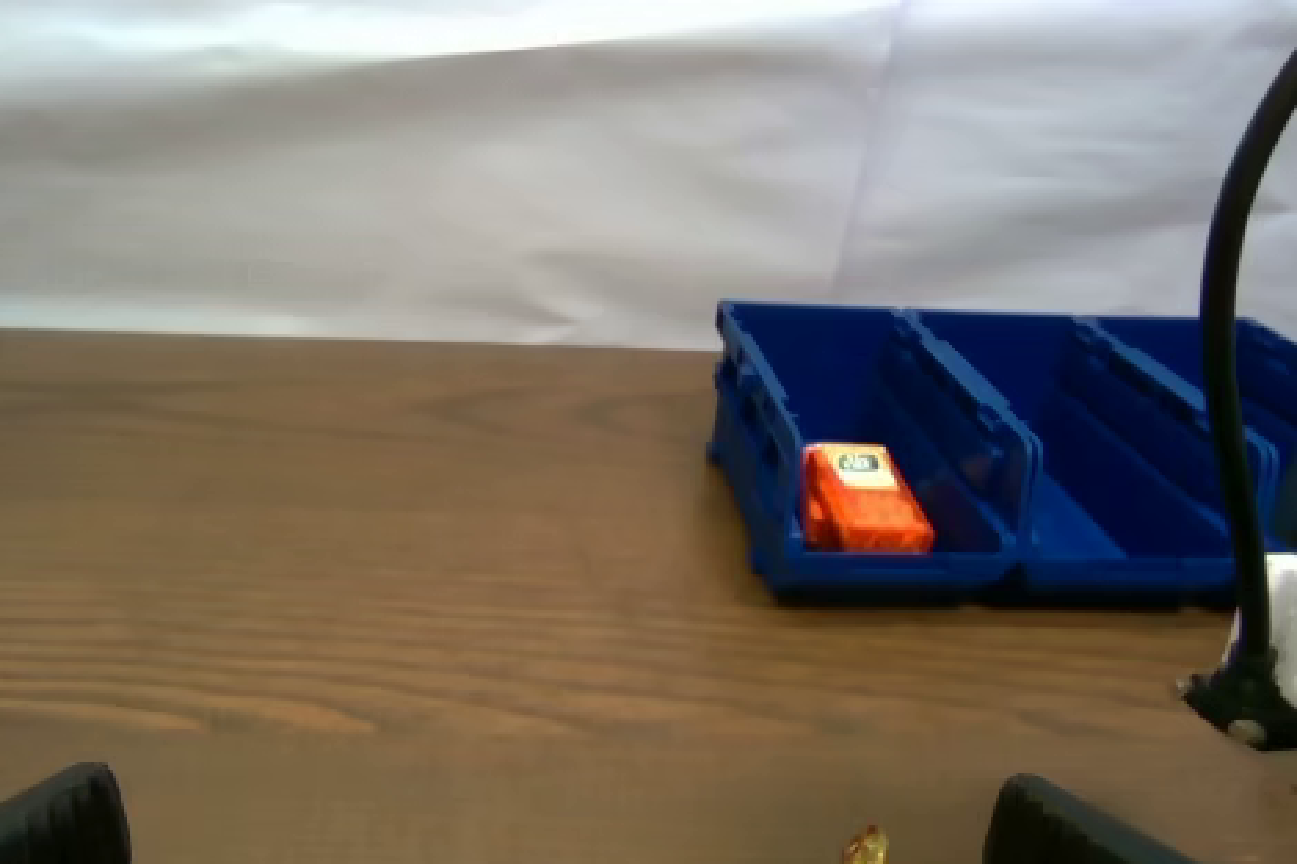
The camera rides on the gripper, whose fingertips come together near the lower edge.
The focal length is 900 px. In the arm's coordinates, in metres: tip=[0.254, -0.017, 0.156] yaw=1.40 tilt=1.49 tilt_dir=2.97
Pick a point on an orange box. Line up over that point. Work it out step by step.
Orange box: at (862, 509)
Going straight down, the gripper lands: below the image
Gap right in the image: about 0.125 m
Gap up in the image: about 0.262 m
Image right, in the arm's axes = (cos(yaw), sin(yaw)) = (cos(1.40), sin(1.40)) = (0.170, 0.985)
Image up, in the arm's axes = (-sin(yaw), cos(yaw)) = (-0.985, 0.170)
Move = gap right * image right + gap up * image up = 0.125 * (0.170, 0.985) + 0.262 * (-0.985, 0.170) = (-0.237, 0.168) m
Goal = tip + move = (0.254, -0.017) + (-0.237, 0.168) = (0.017, 0.151) m
Distance to move = sqrt((-0.237)^2 + 0.168^2) = 0.291 m
Lined up already (within 0.02 m)? 0.291 >= 0.02, so no
